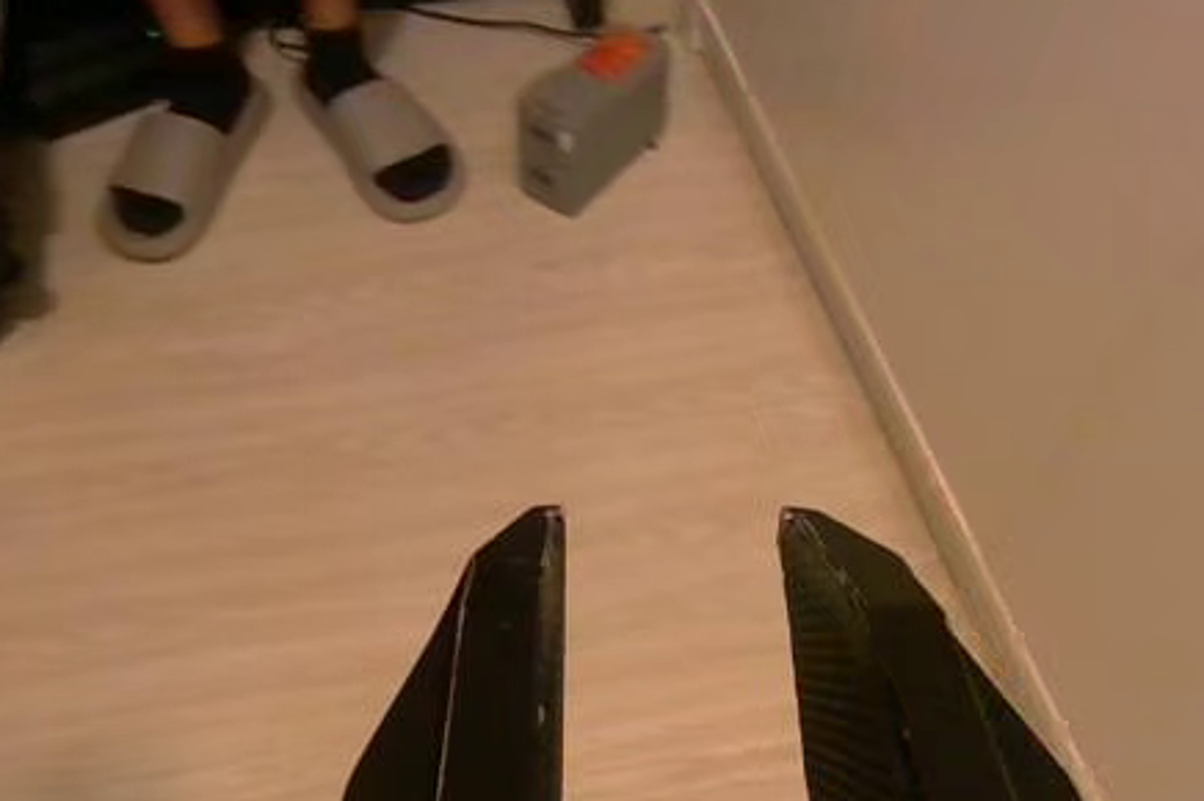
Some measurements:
What size is the grey box along its longest edge (m)?
=> About 0.197m.
Work out how far the grey box is from the camera's viewpoint. Measure in m.
=> About 1.089m.
